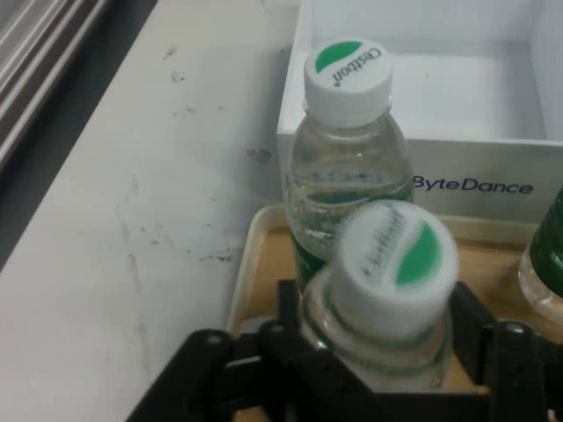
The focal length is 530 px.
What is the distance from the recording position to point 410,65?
0.467 metres

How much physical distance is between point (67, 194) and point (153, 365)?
0.161 m

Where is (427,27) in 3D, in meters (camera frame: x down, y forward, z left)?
(-0.162, 0.474, -0.129)

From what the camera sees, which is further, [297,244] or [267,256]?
[267,256]

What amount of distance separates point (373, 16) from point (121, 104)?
9.21 inches

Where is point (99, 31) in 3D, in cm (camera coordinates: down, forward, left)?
(-26.9, 80.3, 27.3)

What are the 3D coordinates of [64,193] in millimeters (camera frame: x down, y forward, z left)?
(-13, 415, 168)

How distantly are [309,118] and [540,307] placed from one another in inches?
7.96

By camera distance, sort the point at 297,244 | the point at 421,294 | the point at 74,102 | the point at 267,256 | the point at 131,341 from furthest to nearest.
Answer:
the point at 74,102
the point at 267,256
the point at 131,341
the point at 297,244
the point at 421,294

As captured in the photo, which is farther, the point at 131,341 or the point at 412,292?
the point at 131,341

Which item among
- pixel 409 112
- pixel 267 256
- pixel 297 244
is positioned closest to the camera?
pixel 297 244

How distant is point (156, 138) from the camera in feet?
1.453

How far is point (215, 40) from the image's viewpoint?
20.17 inches

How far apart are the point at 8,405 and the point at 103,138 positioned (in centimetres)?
21.8

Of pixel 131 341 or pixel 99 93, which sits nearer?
pixel 131 341

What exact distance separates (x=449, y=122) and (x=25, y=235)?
33.6cm

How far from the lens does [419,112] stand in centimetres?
43.5

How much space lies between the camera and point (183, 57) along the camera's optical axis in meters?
0.501

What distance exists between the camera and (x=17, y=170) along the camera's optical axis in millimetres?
641

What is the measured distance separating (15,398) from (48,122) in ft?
1.510

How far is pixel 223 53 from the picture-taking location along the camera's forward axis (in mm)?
500

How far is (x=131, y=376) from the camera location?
32.8cm

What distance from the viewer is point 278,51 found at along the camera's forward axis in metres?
0.496
